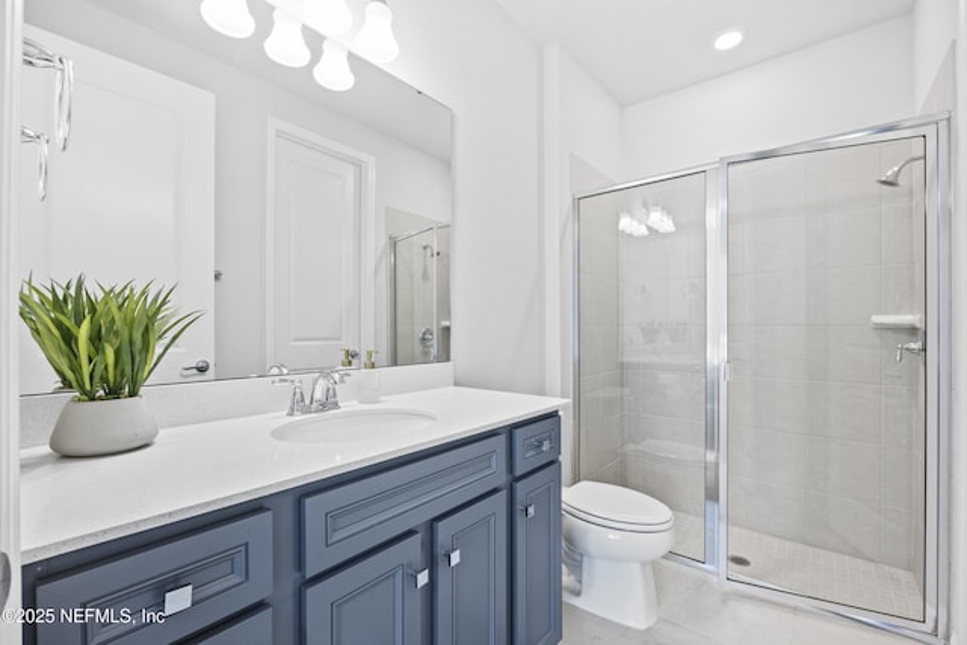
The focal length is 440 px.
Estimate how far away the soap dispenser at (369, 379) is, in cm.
149.8
